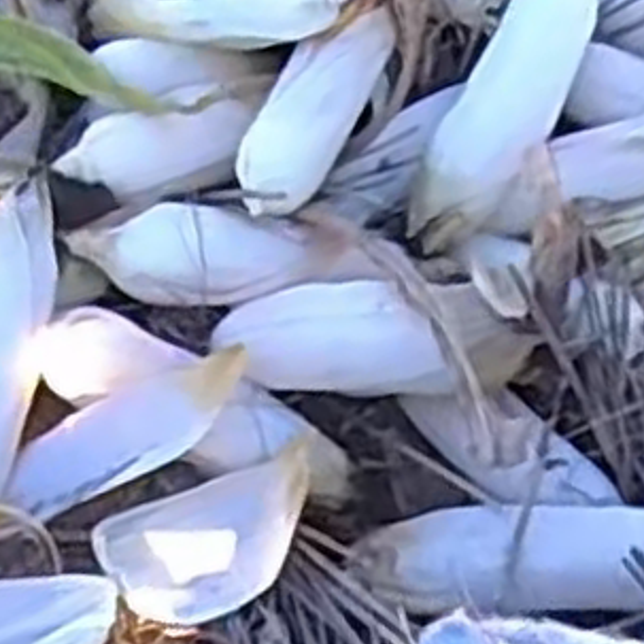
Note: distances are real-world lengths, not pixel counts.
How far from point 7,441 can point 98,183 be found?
0.562 feet

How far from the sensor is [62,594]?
0.792 meters

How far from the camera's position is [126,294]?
89.1cm

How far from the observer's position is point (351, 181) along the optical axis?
2.973 feet

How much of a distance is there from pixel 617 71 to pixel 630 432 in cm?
28.1

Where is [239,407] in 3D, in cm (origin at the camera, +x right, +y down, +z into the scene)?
(-5.0, 5.1, 85.2)

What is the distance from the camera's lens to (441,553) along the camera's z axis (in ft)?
2.691

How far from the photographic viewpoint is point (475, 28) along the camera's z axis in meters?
0.972

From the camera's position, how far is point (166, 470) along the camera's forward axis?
33.72 inches

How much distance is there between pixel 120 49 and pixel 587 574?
1.472 ft

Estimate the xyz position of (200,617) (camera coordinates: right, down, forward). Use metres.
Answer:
(-0.071, 0.171, 0.824)

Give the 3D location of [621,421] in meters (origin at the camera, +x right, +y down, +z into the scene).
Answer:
(0.180, 0.059, 0.856)

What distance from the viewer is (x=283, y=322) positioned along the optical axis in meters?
0.875

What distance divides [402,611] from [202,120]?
1.093ft

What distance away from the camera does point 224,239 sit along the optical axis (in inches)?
34.26

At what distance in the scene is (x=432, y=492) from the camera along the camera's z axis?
88.6cm

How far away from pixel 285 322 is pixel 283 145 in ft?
0.376

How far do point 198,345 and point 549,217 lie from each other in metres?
0.254
